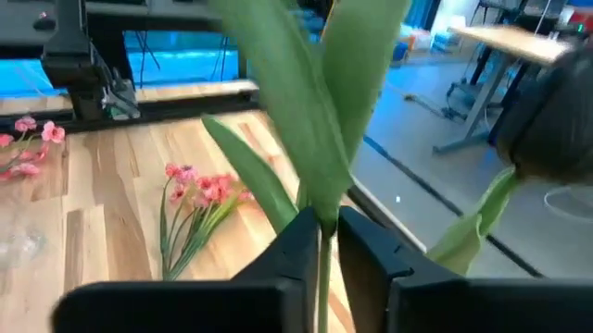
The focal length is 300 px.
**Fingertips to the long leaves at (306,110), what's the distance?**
3.9 cm

